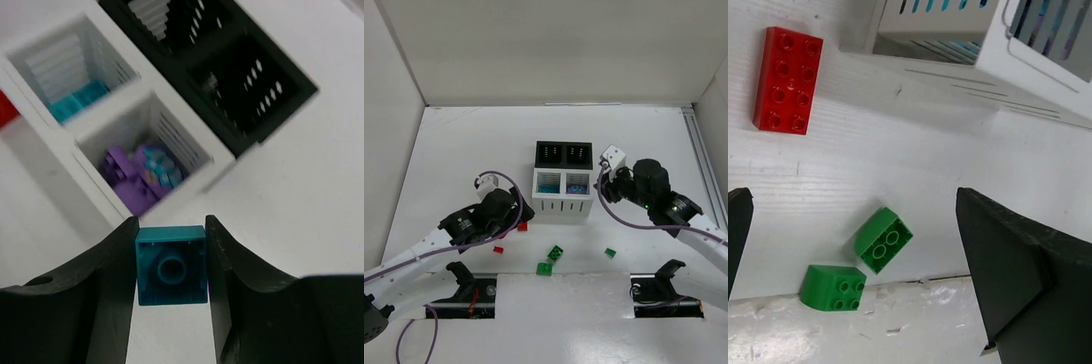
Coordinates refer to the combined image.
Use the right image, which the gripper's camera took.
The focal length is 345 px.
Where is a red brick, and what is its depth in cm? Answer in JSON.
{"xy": [789, 79], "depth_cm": 21.4}
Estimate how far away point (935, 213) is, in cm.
34.4
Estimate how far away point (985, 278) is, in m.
0.116
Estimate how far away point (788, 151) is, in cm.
24.8
